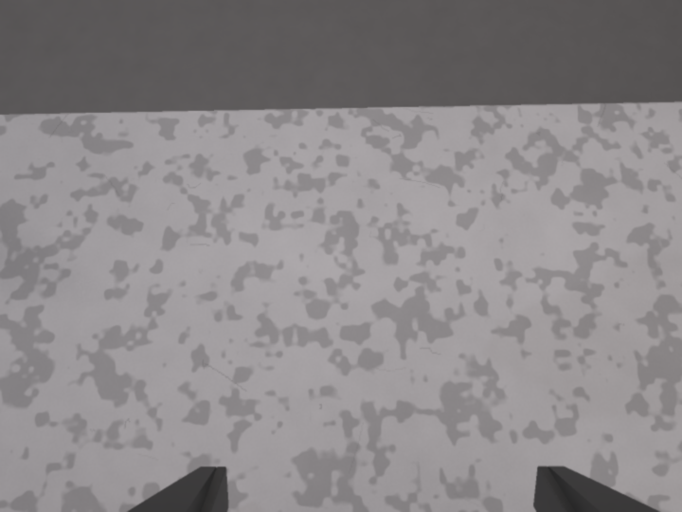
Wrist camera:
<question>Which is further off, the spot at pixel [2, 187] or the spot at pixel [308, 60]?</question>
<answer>the spot at pixel [308, 60]</answer>
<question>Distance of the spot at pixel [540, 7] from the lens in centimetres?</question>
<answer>121.0 cm</answer>
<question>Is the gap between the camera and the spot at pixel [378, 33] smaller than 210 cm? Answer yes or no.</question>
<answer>yes</answer>
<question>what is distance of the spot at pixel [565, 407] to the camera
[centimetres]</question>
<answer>18.8 cm</answer>
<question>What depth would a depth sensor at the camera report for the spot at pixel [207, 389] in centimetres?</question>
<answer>18.8 cm</answer>
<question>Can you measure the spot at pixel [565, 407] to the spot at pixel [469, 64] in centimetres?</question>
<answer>111.9 cm</answer>
